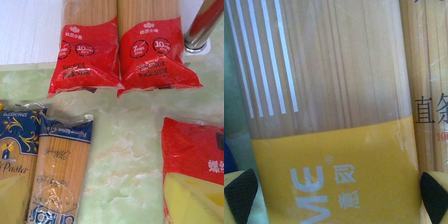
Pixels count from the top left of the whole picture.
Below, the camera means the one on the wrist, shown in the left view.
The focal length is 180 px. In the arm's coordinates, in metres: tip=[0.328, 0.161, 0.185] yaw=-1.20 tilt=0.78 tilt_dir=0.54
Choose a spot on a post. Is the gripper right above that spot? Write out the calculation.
Post: pixel (203, 23)
Spot straight below the gripper: (115, 177)
Gap right in the picture ≈ 0.104 m
Gap up in the picture ≈ 0.146 m
Picture right, in the arm's axes = (cos(yaw), sin(yaw)) = (cos(-1.20), sin(-1.20)) = (0.362, -0.932)
Picture up, in the arm's axes = (-sin(yaw), cos(yaw)) = (0.932, 0.362)
Move = gap right × picture right + gap up × picture up = 0.104 × (0.362, -0.932) + 0.146 × (0.932, 0.362) = (0.174, -0.044) m
New position = tip + move = (0.328, 0.161) + (0.174, -0.044) = (0.502, 0.117) m
Length of the move = √(0.174² + (-0.044)²) = 0.179 m
Lined up (within 0.02 m)? 0.179 ≥ 0.02, so no
